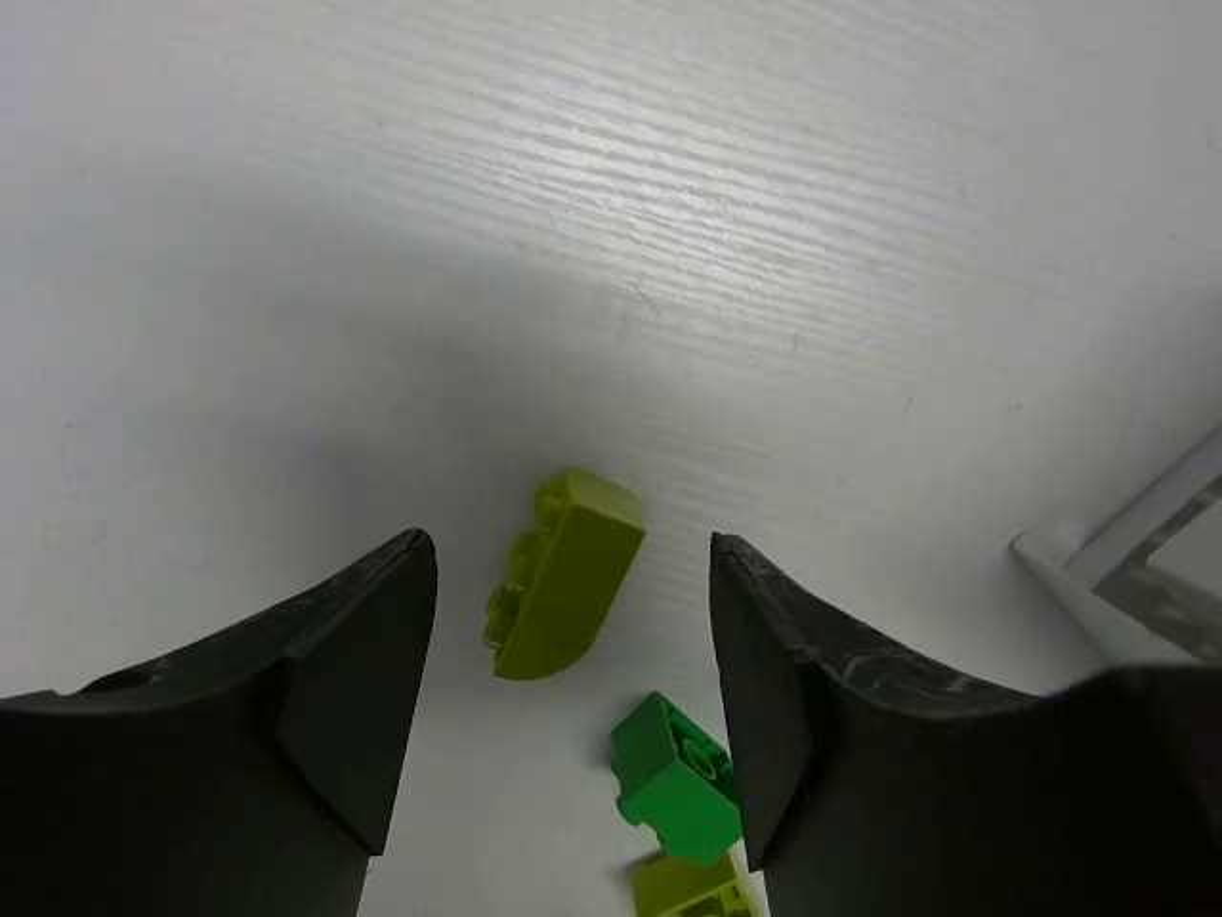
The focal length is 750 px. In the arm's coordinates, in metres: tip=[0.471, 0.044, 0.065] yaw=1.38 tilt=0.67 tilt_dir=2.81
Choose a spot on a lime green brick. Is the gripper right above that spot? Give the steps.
Lime green brick: at (569, 564)
Spot straight below the gripper: (563, 520)
Offset right in the image ≈ 0.001 m
Offset up in the image ≈ -0.011 m
Image right, in the arm's axes = (cos(yaw), sin(yaw)) = (cos(1.38), sin(1.38)) = (0.190, 0.982)
Image up, in the arm's axes = (-sin(yaw), cos(yaw)) = (-0.982, 0.190)
Move = offset right * image right + offset up * image up = 0.001 * (0.190, 0.982) + (-0.011) * (-0.982, 0.190) = (0.011, -0.001) m
New position = tip + move = (0.471, 0.044) + (0.011, -0.001) = (0.482, 0.043) m
Distance to move = sqrt(0.011^2 + (-0.001)^2) = 0.011 m
Lined up (within 0.02 m)? 0.011 < 0.02, so yes
